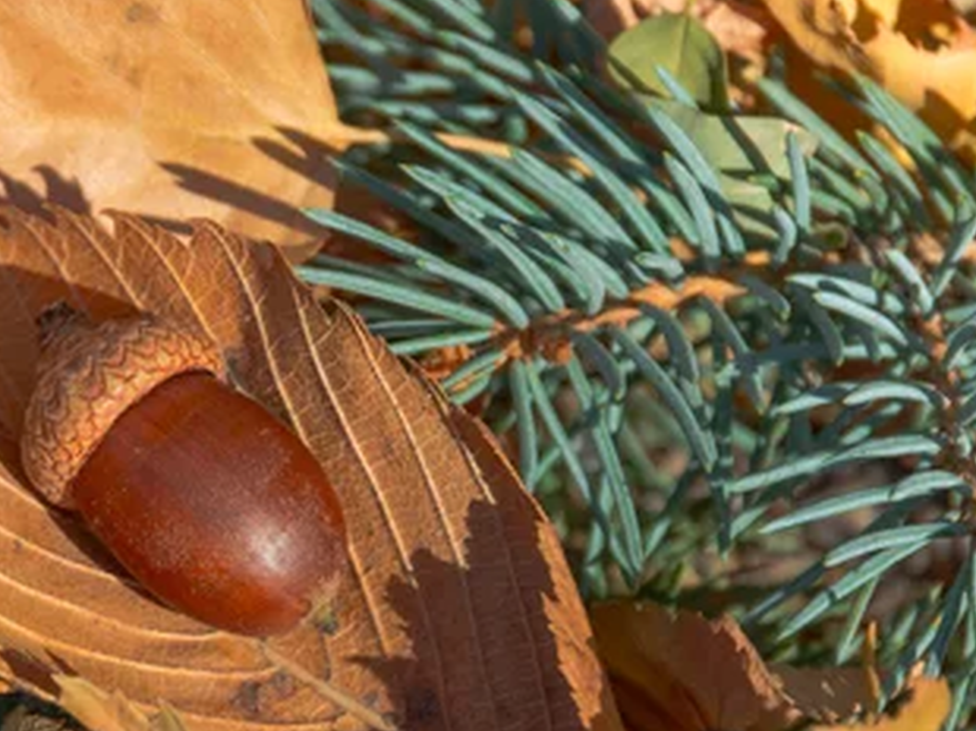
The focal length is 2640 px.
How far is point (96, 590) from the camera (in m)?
0.196
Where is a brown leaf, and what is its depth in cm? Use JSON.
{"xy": [240, 716], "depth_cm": 19.3}
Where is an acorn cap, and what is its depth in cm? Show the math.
Pixel: (96, 385)
Edge pixels: (23, 458), (165, 322)
Apparent size = sqrt((165 - 23)^2 + (458 - 322)^2) = 197 px
True size ≈ 1.4 cm
Distance = focal length * true size / apparent size = 2640 * 1.4 / 197 = 18.8 cm
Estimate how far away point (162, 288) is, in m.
0.198
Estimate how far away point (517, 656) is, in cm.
19.1
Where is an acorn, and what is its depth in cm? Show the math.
Pixel: (181, 474)
Edge pixels: (39, 332), (322, 609)
Apparent size = sqrt((322 - 39)^2 + (609 - 332)^2) = 396 px
True size ≈ 2.9 cm
Distance = focal length * true size / apparent size = 2640 * 2.9 / 396 = 19.3 cm
